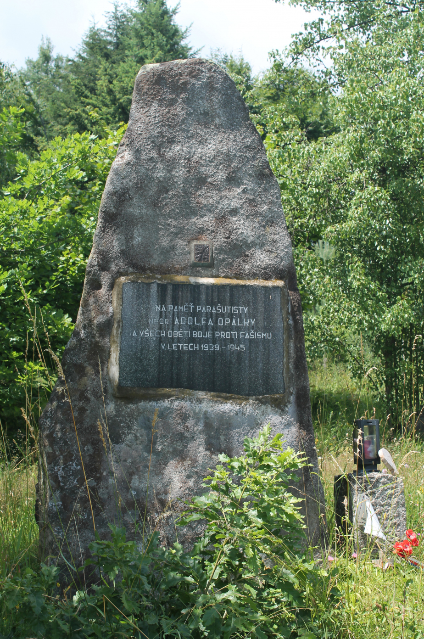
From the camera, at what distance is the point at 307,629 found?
186 centimetres

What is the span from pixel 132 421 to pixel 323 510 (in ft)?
4.01

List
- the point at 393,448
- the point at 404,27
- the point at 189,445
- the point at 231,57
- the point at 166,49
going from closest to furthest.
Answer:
the point at 189,445 < the point at 393,448 < the point at 404,27 < the point at 166,49 < the point at 231,57

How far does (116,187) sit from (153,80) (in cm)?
73

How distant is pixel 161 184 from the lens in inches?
113

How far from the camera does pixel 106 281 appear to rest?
8.98ft

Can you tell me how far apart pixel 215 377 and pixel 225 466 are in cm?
48

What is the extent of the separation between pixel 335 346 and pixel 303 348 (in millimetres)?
3140

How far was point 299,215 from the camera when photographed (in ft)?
20.2

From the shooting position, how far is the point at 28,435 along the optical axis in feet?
14.8

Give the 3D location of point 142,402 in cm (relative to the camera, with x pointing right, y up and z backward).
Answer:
(-37, -45, -264)

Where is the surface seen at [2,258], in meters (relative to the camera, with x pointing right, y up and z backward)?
(-1.99, 0.58, -4.62)

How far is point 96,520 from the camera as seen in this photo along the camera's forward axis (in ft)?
8.11

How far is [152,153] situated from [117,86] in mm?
12730

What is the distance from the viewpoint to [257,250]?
2.93m

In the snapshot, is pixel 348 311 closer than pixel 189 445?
No

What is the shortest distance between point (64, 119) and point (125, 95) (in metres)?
3.19

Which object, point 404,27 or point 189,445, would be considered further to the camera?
point 404,27

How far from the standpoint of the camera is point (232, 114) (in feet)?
9.93

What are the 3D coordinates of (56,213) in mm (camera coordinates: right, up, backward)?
(-1530, 1039, -4777)

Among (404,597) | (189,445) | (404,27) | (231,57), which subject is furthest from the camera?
(231,57)

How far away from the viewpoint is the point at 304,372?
2.83 meters

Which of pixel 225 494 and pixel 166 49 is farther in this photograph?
pixel 166 49
